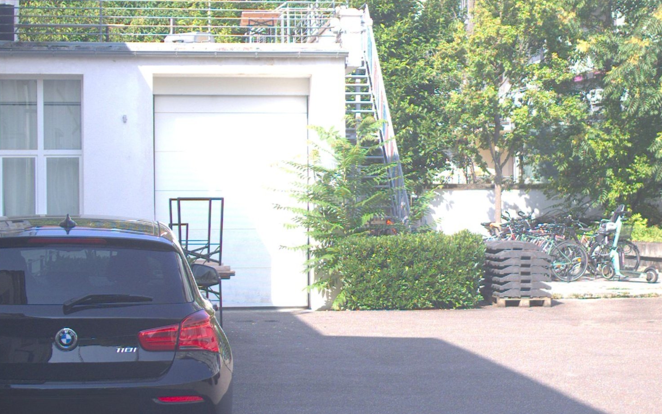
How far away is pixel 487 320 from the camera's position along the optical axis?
20.2 meters

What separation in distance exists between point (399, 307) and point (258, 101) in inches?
175

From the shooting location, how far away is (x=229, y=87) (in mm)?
24232

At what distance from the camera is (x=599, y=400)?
1187 centimetres

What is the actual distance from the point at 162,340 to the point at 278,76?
1673 cm

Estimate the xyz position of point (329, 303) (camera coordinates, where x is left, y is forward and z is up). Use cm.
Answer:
(3, 2379, -149)

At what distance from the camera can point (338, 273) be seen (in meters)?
23.8

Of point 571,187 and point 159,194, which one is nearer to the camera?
point 159,194

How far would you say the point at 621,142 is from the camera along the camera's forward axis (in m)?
31.7

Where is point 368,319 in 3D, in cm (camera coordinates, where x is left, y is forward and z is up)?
(-49, 2028, -147)

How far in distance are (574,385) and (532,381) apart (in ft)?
1.61

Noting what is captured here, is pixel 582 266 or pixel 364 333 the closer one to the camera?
pixel 364 333

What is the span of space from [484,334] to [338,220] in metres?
5.95

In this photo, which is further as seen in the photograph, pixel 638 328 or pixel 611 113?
pixel 611 113

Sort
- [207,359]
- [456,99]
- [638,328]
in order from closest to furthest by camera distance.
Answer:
1. [207,359]
2. [638,328]
3. [456,99]

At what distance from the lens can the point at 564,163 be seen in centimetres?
3633

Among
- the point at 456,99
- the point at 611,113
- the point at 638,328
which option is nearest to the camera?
the point at 638,328

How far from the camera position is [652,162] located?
104 ft

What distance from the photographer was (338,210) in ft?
77.7

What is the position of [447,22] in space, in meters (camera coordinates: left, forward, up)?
(-2.76, 36.46, 4.36)

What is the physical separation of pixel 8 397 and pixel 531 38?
24.4 metres

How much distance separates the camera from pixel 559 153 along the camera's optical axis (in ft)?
107

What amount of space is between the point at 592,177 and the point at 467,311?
12.7m
